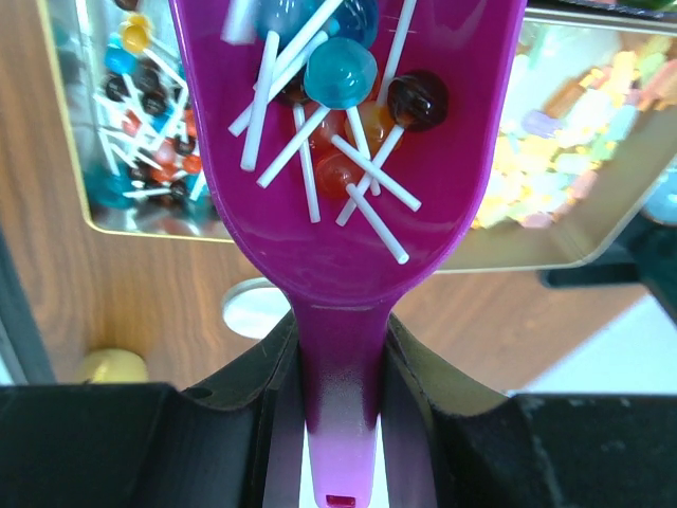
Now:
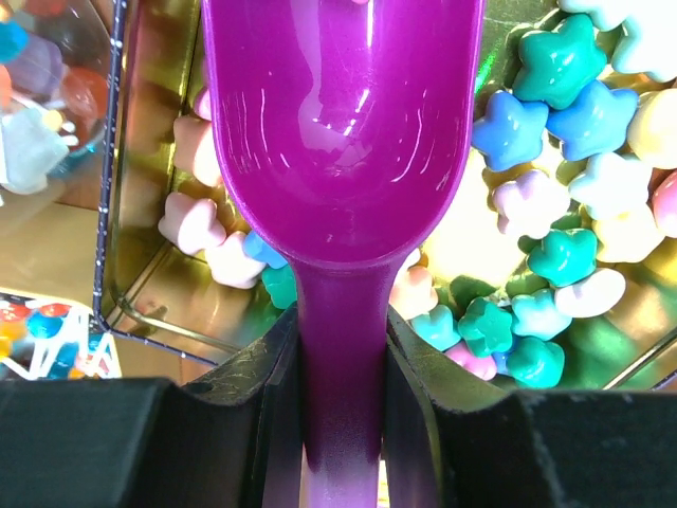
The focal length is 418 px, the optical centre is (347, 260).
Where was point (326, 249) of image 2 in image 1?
moved
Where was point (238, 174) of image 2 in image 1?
moved
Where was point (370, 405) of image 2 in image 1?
moved
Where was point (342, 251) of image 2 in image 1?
moved
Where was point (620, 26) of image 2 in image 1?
out of view
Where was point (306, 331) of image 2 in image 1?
on the gripper
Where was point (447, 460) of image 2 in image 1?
on the gripper
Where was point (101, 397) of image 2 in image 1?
on the gripper
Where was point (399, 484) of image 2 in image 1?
on the gripper
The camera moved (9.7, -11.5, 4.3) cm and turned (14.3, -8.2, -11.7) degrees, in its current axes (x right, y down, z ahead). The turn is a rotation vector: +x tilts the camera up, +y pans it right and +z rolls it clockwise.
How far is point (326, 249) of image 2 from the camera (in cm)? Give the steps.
Match in image 1: it moved, so can't triangulate
Estimated depth ≈ 9.3 cm
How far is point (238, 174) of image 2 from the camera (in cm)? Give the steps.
Match in image 1: it moved, so can't triangulate
Estimated depth ≈ 9.1 cm
